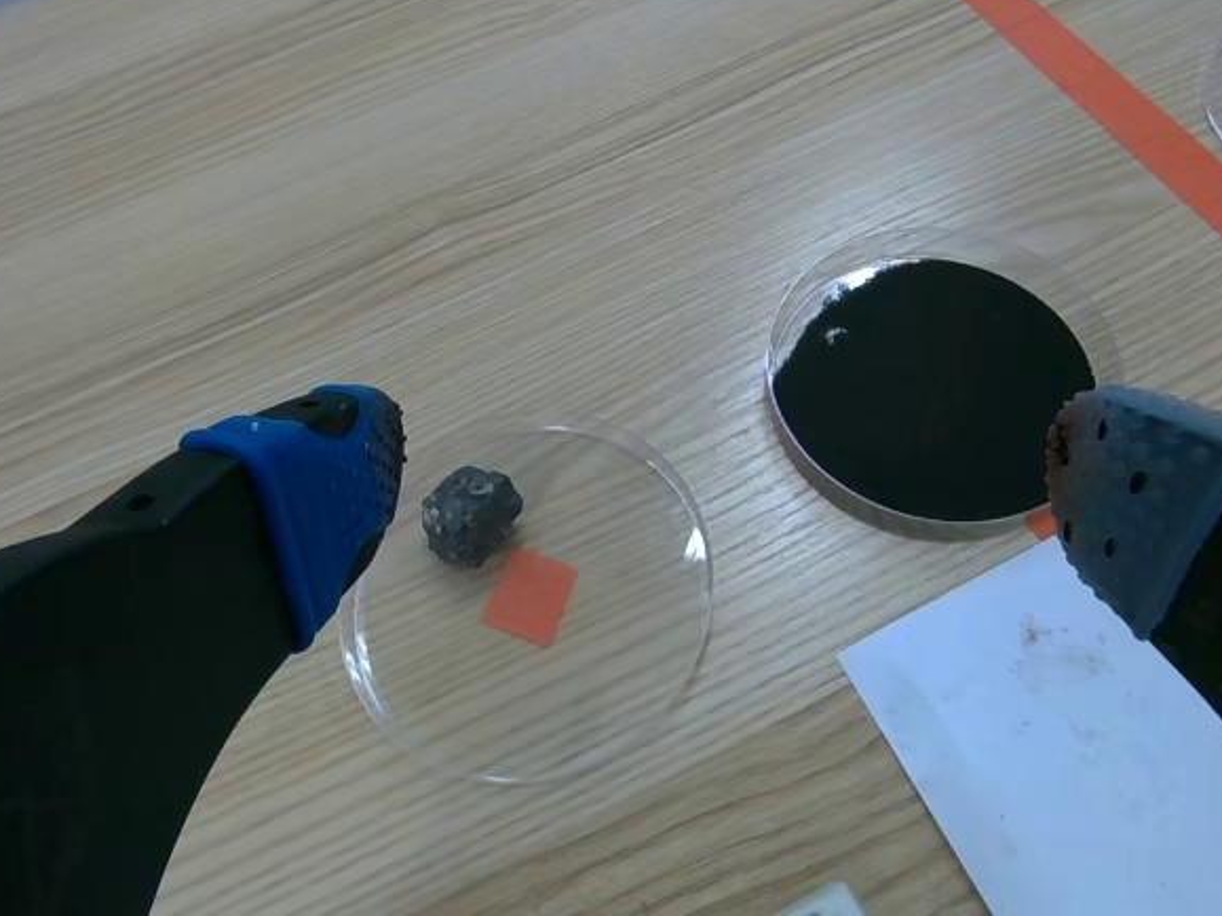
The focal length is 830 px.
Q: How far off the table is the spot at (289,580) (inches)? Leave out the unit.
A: 4.4
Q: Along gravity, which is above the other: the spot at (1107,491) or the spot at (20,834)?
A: spot at (20,834)
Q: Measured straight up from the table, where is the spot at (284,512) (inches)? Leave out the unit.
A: 4.7
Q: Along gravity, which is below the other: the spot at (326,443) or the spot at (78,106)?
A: spot at (78,106)
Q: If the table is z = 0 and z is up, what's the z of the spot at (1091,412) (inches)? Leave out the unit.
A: 4.1
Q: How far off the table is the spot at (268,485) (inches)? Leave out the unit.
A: 4.8
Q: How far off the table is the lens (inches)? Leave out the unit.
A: 7.8
